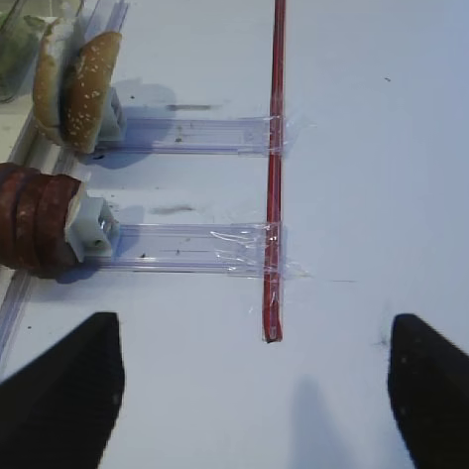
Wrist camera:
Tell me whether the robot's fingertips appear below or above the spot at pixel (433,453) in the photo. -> above
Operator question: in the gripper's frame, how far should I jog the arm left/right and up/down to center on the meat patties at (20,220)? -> 12.9 cm to the left; 2.7 cm down
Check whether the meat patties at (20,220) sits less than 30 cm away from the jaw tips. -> yes
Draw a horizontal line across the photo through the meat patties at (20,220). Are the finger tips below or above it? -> below
